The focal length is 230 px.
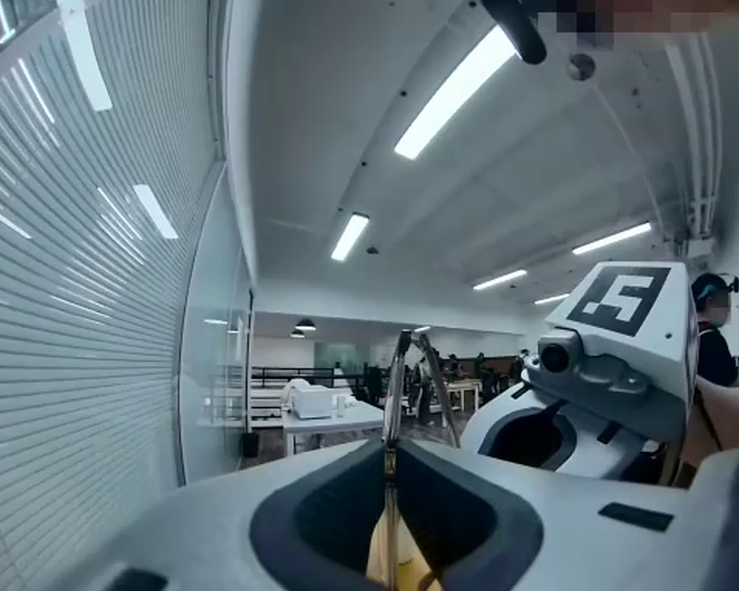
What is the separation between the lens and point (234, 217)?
1753 millimetres

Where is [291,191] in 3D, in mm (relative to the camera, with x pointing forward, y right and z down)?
(3315, -1156, -1558)

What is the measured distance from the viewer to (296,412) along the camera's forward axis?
201.8 cm

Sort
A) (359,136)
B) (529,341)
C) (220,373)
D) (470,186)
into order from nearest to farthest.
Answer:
(220,373) < (359,136) < (470,186) < (529,341)

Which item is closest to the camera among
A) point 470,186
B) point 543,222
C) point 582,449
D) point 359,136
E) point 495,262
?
point 582,449

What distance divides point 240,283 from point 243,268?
232 mm

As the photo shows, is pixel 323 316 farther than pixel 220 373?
Yes

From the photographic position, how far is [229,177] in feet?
4.43

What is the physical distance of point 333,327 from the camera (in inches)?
208.97

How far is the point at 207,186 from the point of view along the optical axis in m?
1.07

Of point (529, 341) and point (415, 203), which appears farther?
point (529, 341)

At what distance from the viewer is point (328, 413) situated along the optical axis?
1.96 meters

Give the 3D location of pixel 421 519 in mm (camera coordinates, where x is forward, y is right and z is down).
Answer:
(69, 20, 91)

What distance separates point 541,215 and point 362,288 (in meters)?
3.69

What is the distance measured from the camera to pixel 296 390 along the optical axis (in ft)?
6.60

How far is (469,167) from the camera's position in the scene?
2794mm

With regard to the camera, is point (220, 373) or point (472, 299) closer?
point (220, 373)

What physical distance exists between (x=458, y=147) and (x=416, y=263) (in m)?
3.04

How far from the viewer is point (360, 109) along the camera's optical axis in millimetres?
2115

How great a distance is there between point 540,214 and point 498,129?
1.95 m

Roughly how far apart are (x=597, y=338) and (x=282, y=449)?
12.591 ft

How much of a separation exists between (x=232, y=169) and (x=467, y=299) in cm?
555.3

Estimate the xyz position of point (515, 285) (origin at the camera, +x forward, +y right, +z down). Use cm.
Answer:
(562.8, 391.0, -35.3)
